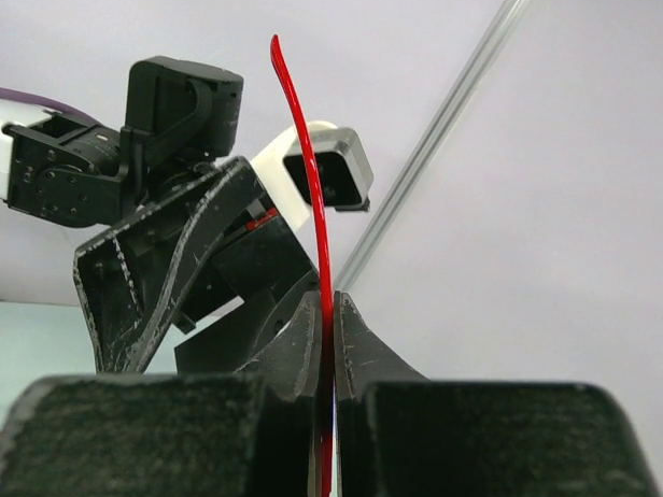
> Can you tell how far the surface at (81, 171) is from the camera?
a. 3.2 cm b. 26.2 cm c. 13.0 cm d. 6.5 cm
b
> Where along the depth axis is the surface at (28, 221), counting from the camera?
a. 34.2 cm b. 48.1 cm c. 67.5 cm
c
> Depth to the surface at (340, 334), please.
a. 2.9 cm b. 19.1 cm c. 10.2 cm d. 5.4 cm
c
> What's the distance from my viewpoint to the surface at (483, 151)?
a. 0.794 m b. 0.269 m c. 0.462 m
a
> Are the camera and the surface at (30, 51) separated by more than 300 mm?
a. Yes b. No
a
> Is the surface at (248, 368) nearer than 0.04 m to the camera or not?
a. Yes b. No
b
